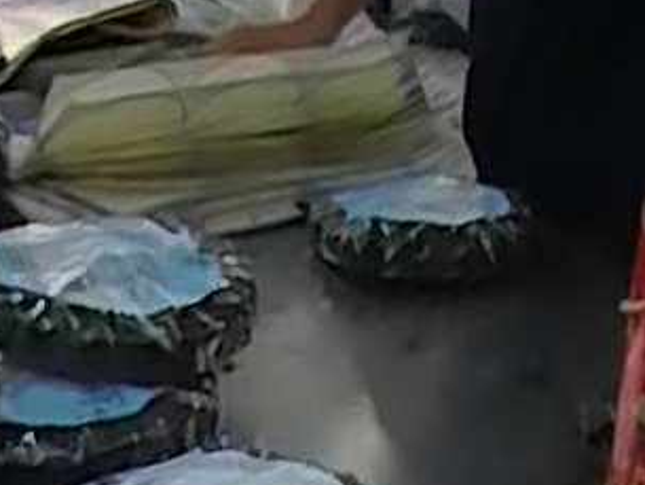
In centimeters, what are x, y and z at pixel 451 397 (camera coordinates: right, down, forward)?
(10.2, 12.2, 112.9)

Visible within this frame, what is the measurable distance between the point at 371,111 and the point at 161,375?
2.059 ft

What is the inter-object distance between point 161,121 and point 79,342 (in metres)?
0.430

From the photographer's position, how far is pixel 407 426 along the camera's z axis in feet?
3.714

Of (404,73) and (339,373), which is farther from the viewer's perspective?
(404,73)

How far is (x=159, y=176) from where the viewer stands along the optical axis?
1.314m

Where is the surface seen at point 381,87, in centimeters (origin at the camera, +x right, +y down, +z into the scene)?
(6.0, -15.6, 146.1)

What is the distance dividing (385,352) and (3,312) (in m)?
0.354

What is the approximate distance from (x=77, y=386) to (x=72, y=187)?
453 mm

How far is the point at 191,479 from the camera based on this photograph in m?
0.803

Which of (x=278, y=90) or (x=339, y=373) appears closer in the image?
(x=339, y=373)

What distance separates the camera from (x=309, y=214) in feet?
4.295

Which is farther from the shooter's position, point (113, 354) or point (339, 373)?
point (339, 373)

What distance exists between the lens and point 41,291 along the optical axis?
0.914m

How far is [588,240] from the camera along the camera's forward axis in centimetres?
113.8

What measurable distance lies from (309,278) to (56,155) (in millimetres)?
248

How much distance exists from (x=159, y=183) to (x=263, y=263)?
11.9 cm

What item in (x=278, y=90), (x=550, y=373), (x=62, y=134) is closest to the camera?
(x=550, y=373)

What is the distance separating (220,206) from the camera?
1.296 metres

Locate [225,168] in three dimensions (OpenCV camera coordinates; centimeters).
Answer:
(-9.0, -6.8, 134.5)

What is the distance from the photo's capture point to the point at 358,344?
1177 millimetres

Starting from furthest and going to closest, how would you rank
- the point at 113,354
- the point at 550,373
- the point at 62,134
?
the point at 62,134 > the point at 550,373 > the point at 113,354

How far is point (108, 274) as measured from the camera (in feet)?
3.076
